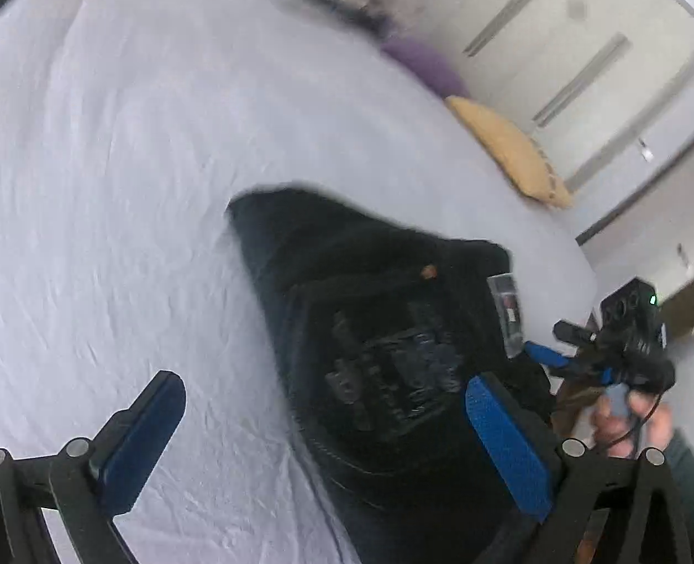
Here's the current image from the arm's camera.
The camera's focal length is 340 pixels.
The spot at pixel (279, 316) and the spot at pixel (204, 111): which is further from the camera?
Probably the spot at pixel (204, 111).
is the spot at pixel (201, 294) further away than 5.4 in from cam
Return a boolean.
True
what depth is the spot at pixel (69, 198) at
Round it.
I'd say 7 in.
